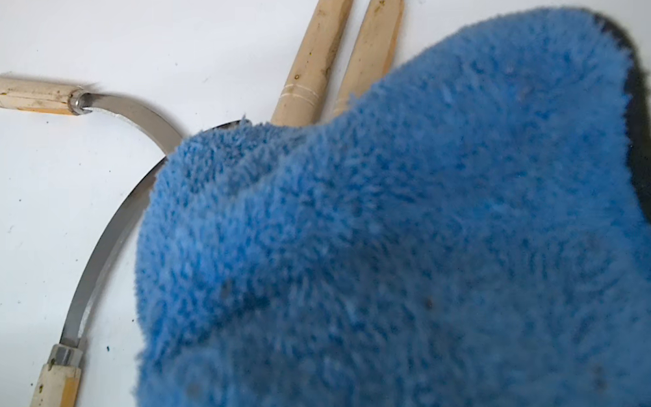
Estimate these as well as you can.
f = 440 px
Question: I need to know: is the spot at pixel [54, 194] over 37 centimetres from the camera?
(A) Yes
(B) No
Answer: B

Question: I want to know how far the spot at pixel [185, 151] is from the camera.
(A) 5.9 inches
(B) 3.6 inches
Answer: B

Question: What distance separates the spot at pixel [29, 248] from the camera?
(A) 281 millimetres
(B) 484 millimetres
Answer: A

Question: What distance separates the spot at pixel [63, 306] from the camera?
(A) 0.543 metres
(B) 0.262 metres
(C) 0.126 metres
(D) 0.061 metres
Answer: B

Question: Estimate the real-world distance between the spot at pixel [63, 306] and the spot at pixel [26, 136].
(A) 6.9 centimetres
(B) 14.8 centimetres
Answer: B

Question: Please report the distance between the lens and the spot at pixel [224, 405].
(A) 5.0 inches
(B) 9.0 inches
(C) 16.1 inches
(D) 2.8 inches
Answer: D

